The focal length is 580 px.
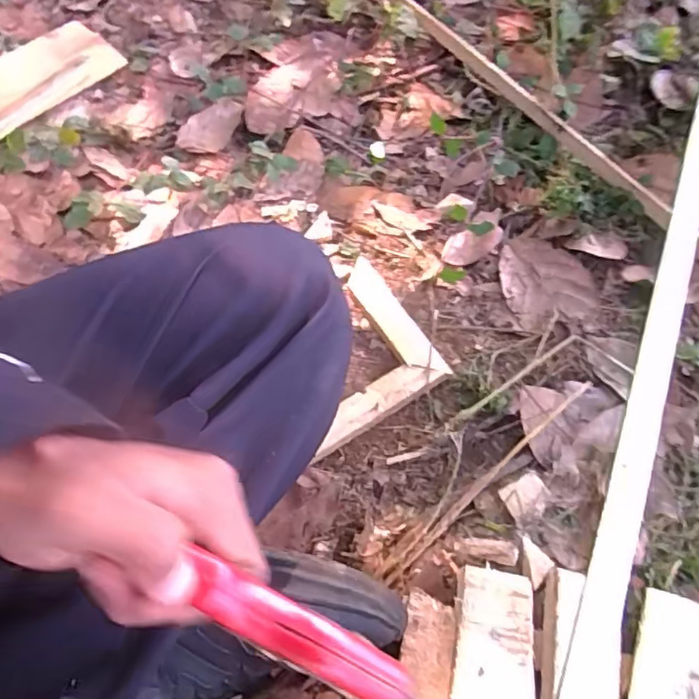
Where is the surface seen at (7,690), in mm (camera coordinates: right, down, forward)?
(-190, 189, 320)

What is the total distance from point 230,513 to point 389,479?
11.60 inches

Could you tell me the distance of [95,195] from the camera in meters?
0.626

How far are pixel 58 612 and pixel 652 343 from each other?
456 millimetres

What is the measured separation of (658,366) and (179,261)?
0.364m

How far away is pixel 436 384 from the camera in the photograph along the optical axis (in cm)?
53.7

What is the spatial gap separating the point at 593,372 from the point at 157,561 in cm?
45.1

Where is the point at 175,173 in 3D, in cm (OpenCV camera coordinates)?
(-18.4, -18.7, 61.1)

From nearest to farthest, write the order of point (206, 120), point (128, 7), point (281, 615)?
point (281, 615)
point (206, 120)
point (128, 7)

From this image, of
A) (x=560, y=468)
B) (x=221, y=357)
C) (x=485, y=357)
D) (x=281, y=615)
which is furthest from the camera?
(x=485, y=357)

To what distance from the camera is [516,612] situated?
0.423 m

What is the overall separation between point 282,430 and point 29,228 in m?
0.450

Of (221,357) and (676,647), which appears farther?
(676,647)

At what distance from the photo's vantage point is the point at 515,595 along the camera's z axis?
42.9cm

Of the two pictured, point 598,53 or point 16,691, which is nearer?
point 16,691

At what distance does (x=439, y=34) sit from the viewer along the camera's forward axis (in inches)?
29.00

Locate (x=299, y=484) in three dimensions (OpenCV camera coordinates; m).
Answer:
(-0.043, 0.116, 0.496)

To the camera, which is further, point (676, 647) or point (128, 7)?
point (128, 7)

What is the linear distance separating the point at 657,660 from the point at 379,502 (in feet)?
0.762

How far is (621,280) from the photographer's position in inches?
23.17

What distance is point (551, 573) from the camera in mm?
443

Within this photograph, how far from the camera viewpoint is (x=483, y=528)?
0.472m

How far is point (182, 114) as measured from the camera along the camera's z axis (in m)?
0.732
